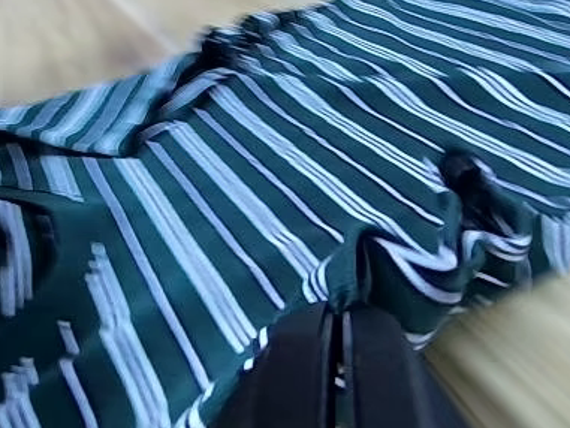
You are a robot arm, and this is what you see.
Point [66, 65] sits 425 millimeters from the camera.
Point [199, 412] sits 125 millimeters from the camera.
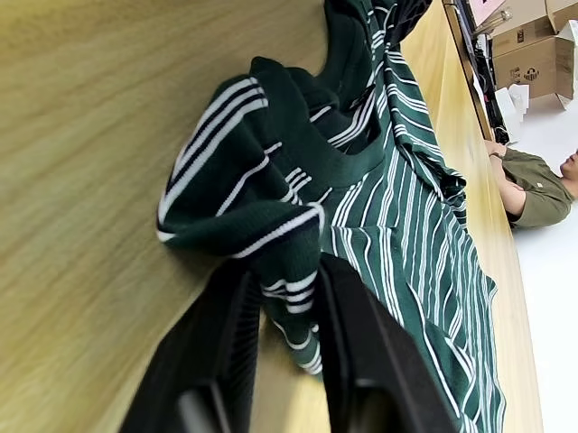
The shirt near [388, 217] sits 186 millimeters from the camera.
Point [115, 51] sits 83 millimeters from the camera.
